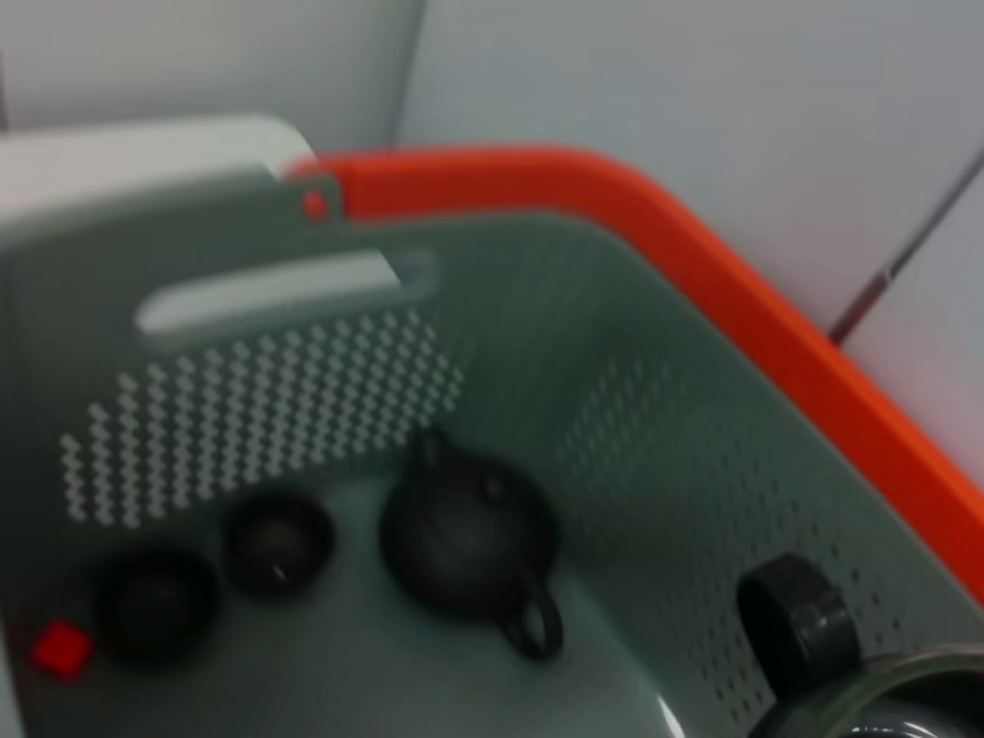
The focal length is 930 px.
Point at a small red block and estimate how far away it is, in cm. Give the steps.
Location: (60, 648)
Edges: (38, 635), (86, 664)
Apparent size = sqrt((86 - 38)^2 + (664 - 635)^2) = 56 px
True size: about 2.1 cm
Distance from the camera = focal length * true size / apparent size = 930 * 2.1 / 56 = 34.9 cm
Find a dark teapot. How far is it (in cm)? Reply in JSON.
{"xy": [469, 538], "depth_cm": 39.2}
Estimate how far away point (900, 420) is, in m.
0.301
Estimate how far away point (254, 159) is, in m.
0.609
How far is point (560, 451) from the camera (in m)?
0.429
